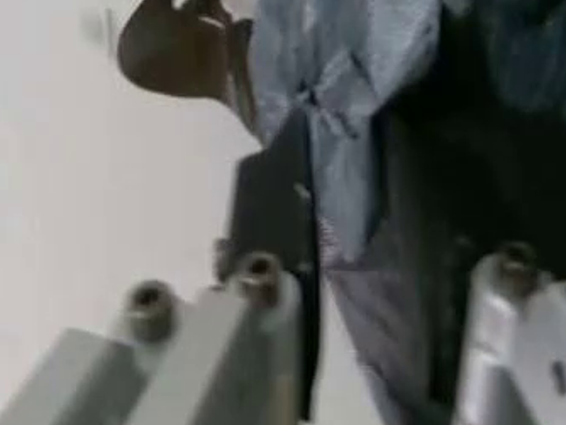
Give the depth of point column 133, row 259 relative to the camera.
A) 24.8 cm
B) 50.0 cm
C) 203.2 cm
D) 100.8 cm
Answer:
A
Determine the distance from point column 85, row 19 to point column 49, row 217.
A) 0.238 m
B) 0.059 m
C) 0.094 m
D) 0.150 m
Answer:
C
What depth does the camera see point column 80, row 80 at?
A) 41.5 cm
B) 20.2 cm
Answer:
B
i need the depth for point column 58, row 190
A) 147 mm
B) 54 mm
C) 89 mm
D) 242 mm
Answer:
D
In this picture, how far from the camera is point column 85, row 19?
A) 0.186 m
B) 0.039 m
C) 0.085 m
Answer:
A
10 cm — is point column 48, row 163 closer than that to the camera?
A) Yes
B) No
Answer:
B
